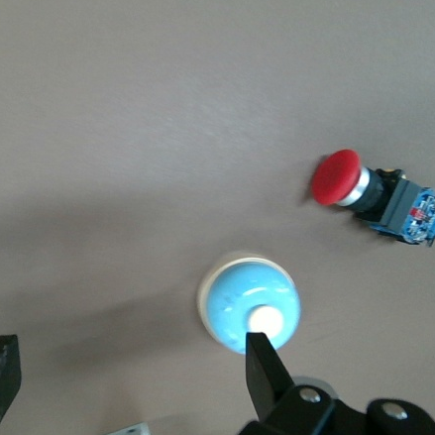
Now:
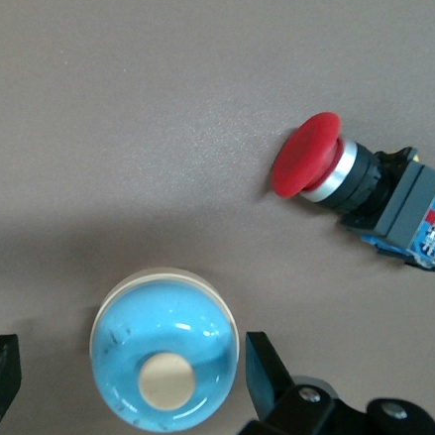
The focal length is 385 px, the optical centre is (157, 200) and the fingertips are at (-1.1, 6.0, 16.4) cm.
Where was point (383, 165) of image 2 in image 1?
[383, 180]
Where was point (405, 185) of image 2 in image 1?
[398, 194]
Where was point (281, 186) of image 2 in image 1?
[321, 198]
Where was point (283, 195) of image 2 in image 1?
[322, 203]
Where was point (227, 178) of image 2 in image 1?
[280, 192]
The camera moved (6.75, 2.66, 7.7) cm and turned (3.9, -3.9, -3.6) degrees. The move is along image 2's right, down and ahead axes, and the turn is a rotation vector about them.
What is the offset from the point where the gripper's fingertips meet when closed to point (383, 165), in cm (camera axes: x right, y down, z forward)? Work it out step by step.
Match in image 1: (383, 180)
Lens distortion: small
With the camera's turn undone = (383, 180) rotated by (-3.9, 3.9, 3.6) degrees = (420, 222)
Shift in y = 222 − 165 = 57 px
Pixels from centre = 222 − 200 = 22 px
Depth = (focal length × move down − pixels from centre × move ahead) / shift = (385 × 2.66 − 22 × 7.7) / 57 = (1024.1 − 169.4) / 57 = 854.7 / 57 = 15.0 cm
Right of the camera ≈ 9.0 cm
Down from the camera ≈ -1.4 cm
Offset = (right, down, depth) − fingertips = (9.0, -1.4, 15.0) − (-1.1, 6.0, 16.4) = (10.1, -7.4, -1.4) cm
Would closing now pinch that exact spot? no
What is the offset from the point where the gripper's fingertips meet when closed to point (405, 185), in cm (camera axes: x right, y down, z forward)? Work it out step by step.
Match in image 1: (398, 194)
Lens distortion: small
With the camera's turn undone = (398, 194) rotated by (-3.9, 3.9, 3.6) degrees = (436, 237)
Shift in y = 237 − 185 = 52 px
Pixels from centre = 237 − 200 = 37 px
Depth = (focal length × move down − pixels from centre × move ahead) / shift = (385 × 2.66 − 37 × 7.7) / 52 = (1024.1 − 284.9) / 52 = 739.2 / 52 = 14.2 cm
Right of the camera = (x − centre x) × depth / focal length = (405 − 157) × 14.2 / 385 = 9.1 cm
Down from the camera = (y − centre y) × depth / focal length = (185 − 200) × 14.2 / 385 = -0.6 cm
Offset = (right, down, depth) − fingertips = (9.1, -0.6, 14.2) − (-1.1, 6.0, 16.4) = (10.2, -6.6, -2.2) cm
Would closing now pinch that exact spot? no
